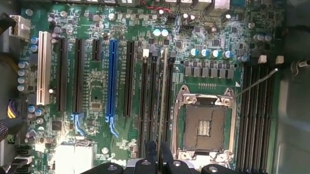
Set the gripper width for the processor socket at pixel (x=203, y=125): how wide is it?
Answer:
0.048 metres
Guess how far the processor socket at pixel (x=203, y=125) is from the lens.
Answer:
0.258 metres
